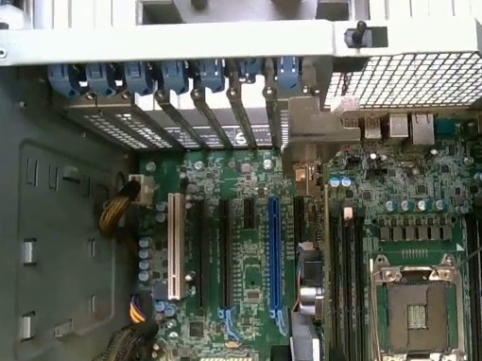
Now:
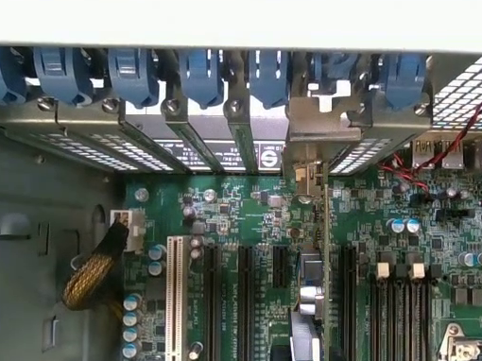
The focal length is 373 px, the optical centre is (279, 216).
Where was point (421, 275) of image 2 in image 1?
[350, 216]
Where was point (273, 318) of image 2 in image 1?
[246, 253]
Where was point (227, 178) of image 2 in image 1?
[211, 152]
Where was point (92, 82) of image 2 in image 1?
[116, 82]
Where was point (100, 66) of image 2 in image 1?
[120, 73]
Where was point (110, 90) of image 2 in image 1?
[126, 86]
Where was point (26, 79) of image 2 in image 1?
[80, 83]
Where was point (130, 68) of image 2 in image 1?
[137, 73]
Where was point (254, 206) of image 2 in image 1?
[231, 172]
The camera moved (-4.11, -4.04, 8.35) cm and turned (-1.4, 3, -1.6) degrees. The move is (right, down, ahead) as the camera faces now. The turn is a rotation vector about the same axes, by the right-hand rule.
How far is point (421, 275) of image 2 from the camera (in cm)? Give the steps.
In image 1: (350, 216)
Lens distortion: small
Corrected for the turn = (350, 216) rotated by (1.4, -3, 1.6) degrees = (330, 209)
Shift in x = 330 - 421 = -91 px
Pixels from centre = 330 - 279 = 51 px
Depth = (focal length * move right - pixels from centre * move ahead) / shift = (373 * (-4.11) - 51 * 8.35) / (-91) = (-1533.03 - 425.85) / (-91) = -1958.88 / (-91) = 21.5 cm
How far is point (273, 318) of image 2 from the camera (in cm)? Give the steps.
In image 1: (246, 253)
Lens distortion: small
Corrected for the turn = (246, 253) rotated by (1.4, -3, 1.6) degrees = (225, 243)
Shift in y = 243 - 318 = -75 px
Pixels from centre = 243 - 216 = 27 px
Depth = (focal length * move down - pixels from centre * move ahead) / shift = (373 * (-4.04) - 27 * 8.35) / (-75) = (-1506.92 - 225.45) / (-75) = -1732.37 / (-75) = 23.1 cm
